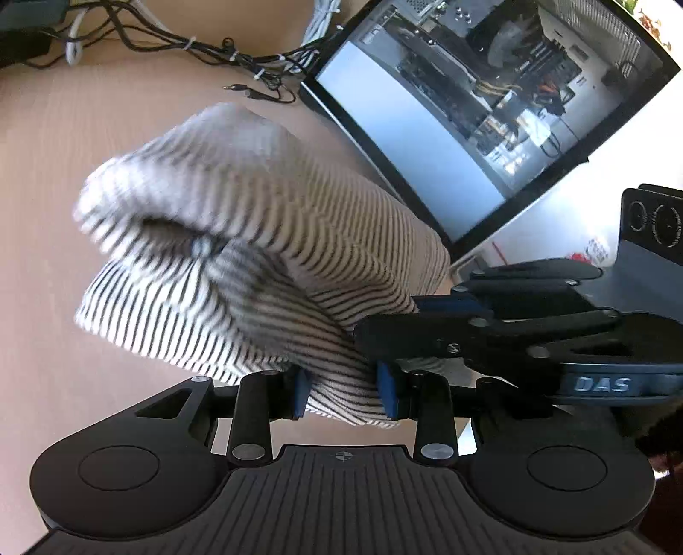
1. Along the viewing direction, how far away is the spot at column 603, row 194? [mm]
approx. 359 mm
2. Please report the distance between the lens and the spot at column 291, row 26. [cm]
approx. 36.7 cm
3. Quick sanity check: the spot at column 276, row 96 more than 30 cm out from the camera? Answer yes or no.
yes
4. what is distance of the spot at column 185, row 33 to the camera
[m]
approx. 0.274 m
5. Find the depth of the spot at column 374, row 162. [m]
approx. 0.395 m
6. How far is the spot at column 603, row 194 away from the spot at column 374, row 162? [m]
approx. 0.363 m
